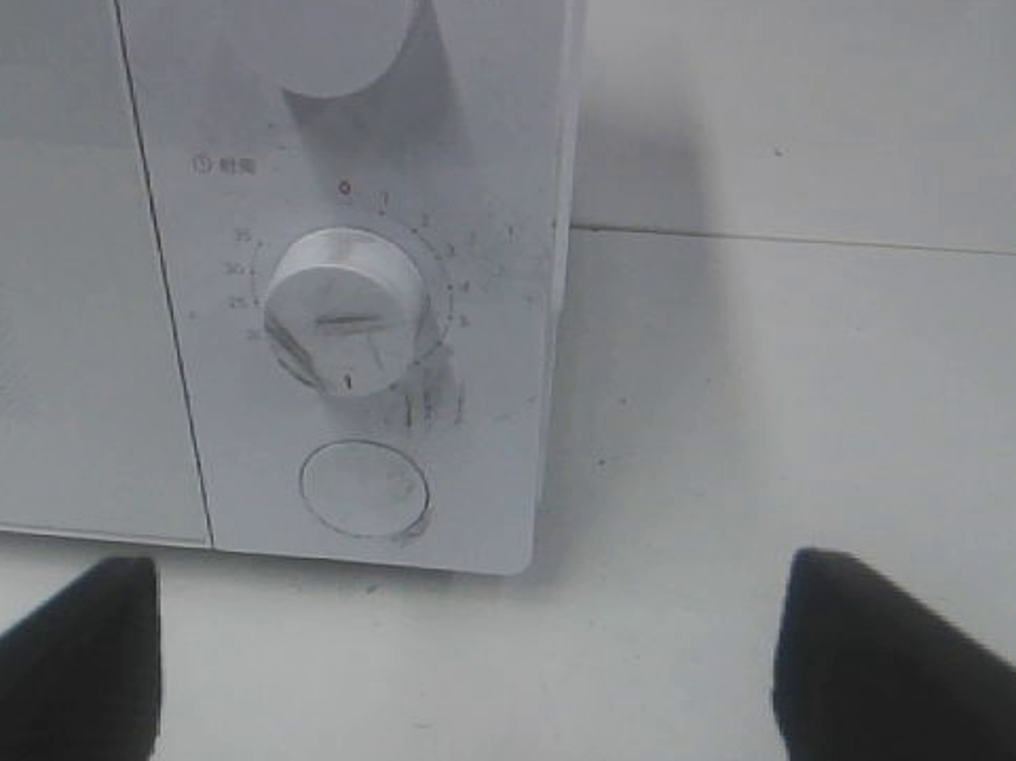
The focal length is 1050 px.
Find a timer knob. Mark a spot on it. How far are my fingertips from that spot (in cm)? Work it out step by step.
Where the fingertips would meet: at (473, 629), depth ≈ 12.0 cm
Timer knob: at (347, 303), depth ≈ 23.3 cm
Ahead = object depth - fingertip depth = 23.3 - 12.0 = 11.3 cm
Right of the fingertips ≈ -2.8 cm
Down from the fingertips ≈ -4.3 cm
Distance = √(ahead² + right² + down²) = √(11.3² + (-2.8)² + (-4.3)²) = 12.4 cm
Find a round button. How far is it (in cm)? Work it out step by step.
Pixel: (368, 491)
Opposite edges: (300, 482), (428, 495)
Apparent span = √((428 - 300)² + (495 - 482)²) = 129 px
Physical span ≈ 3.5 cm
Depth = focal length · physical span / apparent span = 1050 · 3.5 / 129 = 28.5 cm
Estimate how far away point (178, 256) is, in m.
0.25
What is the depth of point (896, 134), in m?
0.62
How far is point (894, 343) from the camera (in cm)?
43.5
